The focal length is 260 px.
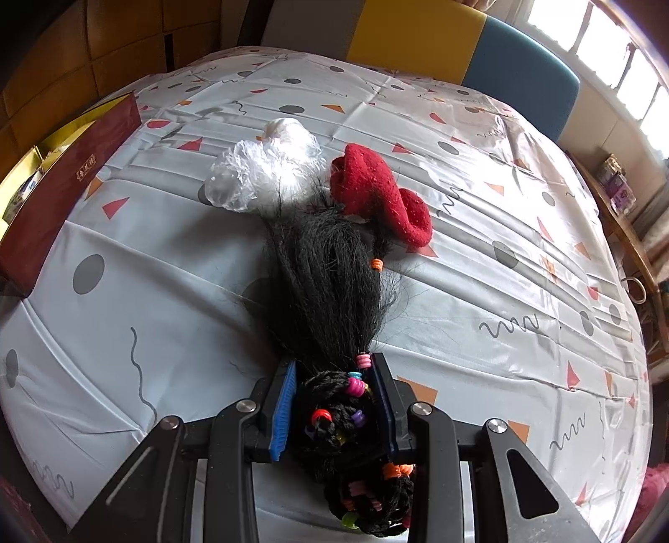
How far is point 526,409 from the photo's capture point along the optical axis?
125 mm

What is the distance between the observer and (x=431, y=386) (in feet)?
0.41

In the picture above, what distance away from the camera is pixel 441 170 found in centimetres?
23.2

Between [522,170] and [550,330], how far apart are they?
27.2 cm

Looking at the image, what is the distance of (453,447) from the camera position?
0.06m

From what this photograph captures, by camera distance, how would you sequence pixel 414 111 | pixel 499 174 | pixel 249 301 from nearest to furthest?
pixel 249 301
pixel 499 174
pixel 414 111

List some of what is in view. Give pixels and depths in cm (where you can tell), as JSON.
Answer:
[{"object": "clear plastic cap", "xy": [259, 171]}, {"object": "black braided wig", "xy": [326, 284], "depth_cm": 11.8}, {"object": "tablecloth", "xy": [481, 293], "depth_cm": 16.3}, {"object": "wooden shelf", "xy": [617, 224]}, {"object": "dark red box lid", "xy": [71, 176]}]

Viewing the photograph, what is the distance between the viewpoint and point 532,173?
0.28 meters

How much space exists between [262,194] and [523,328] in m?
0.20

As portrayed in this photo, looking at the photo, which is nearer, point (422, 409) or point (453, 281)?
point (422, 409)

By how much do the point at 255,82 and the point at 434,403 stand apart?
48.7 centimetres

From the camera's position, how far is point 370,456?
8.0 centimetres

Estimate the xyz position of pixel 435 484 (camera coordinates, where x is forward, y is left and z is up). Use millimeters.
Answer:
(44, -24, -45)

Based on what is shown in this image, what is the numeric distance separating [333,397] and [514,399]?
0.13 meters

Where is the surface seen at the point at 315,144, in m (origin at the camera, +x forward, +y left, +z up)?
(0.157, 0.012, 0.102)

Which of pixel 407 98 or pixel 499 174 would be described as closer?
pixel 499 174

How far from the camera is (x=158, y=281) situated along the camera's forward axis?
4.98 inches

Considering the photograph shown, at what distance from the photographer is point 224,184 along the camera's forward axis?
0.12 meters
